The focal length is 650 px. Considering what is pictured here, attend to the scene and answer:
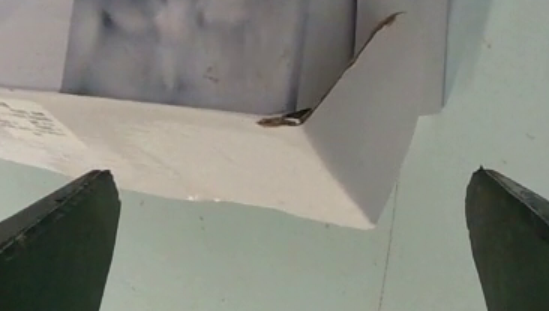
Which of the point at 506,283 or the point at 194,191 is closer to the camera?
the point at 506,283

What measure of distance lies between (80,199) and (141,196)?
21.4 centimetres

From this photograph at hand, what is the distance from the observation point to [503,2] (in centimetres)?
22.0

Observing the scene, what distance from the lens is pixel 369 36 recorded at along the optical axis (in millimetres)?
178

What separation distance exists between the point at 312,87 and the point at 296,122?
0.012m

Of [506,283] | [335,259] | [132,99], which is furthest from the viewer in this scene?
[335,259]

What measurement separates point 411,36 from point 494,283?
97 mm

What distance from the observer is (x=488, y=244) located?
0.134 m

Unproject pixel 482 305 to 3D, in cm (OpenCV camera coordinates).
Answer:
(7.6, 5.4, 23.6)

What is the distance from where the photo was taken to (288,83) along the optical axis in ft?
0.537

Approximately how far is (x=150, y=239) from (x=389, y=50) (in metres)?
0.190

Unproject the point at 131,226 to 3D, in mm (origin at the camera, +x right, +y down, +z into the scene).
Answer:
(-75, 36, 344)

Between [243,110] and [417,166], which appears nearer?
[243,110]

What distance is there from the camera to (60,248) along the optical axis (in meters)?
0.115

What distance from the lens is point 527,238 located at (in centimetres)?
11.1

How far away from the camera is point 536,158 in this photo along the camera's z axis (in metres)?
0.219

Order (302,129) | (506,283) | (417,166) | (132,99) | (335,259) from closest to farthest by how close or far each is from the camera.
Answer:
1. (506,283)
2. (302,129)
3. (132,99)
4. (417,166)
5. (335,259)

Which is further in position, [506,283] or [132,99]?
[132,99]

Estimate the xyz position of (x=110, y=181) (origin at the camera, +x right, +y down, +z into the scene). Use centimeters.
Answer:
(-3.7, 0.6, 14.6)

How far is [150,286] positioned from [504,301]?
0.797 feet

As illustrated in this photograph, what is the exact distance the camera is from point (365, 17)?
176 mm

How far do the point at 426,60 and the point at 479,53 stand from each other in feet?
0.080

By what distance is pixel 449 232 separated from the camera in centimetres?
24.1
